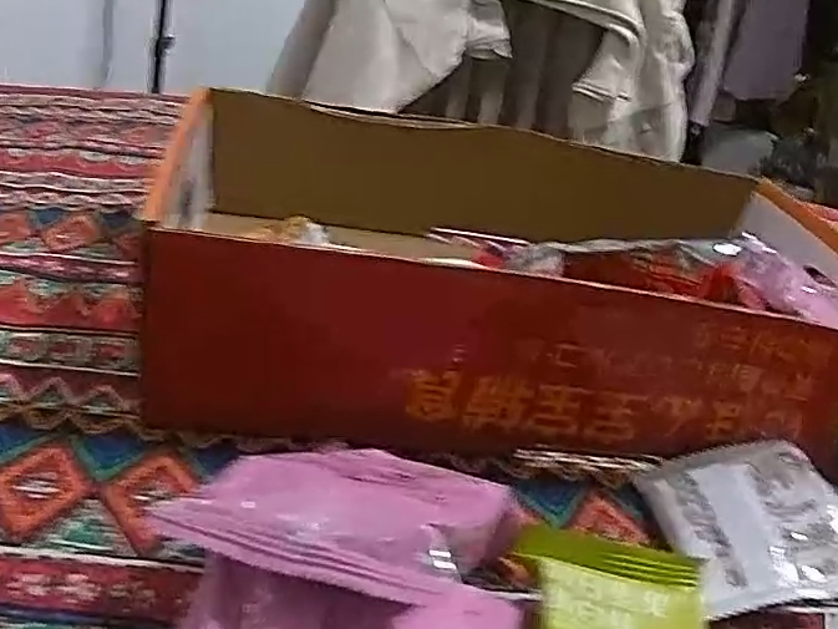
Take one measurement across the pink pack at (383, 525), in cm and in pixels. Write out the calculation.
True span ≈ 7.6 cm
Opposite edges: (209, 483), (493, 552)
Span in pixels = √((493 - 209)² + (552 - 483)²) = 292 px
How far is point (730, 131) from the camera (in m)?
3.48
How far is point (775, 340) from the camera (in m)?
0.29
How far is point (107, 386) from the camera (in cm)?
32.7
